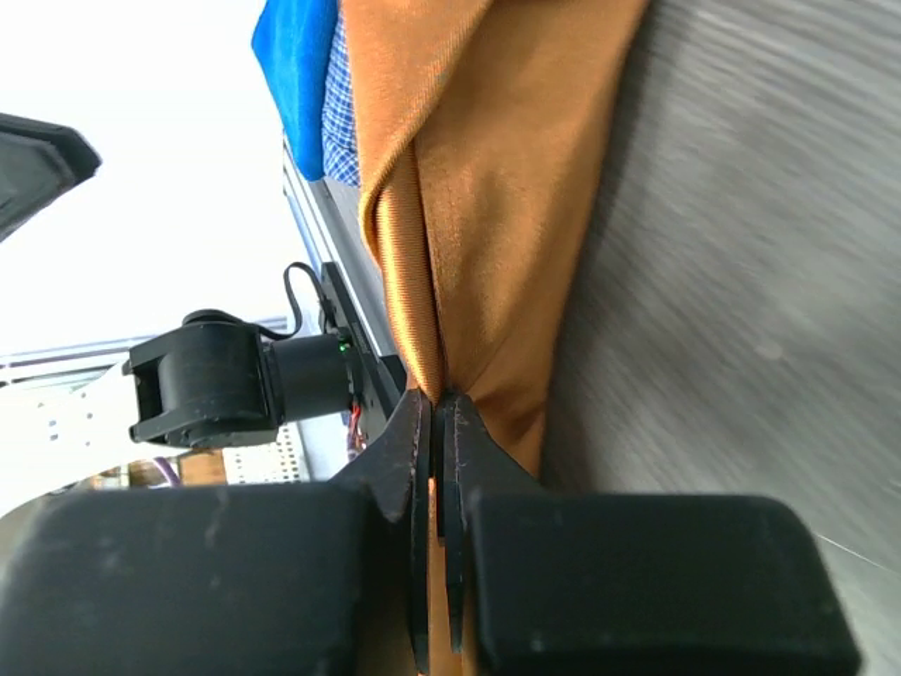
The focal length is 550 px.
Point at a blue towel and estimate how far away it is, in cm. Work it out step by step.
Pixel: (339, 130)
Endpoints: (330, 45), (343, 182)
Span in pixels = √((343 − 330)² + (182 − 45)²) = 138 px
Actual span ≈ 7.2 cm
Distance from the camera = focal length × actual span ÷ span in pixels = 550 × 7.2 ÷ 138 = 28.7 cm
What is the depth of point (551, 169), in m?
0.133
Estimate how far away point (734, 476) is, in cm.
13.3
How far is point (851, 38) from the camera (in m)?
0.097
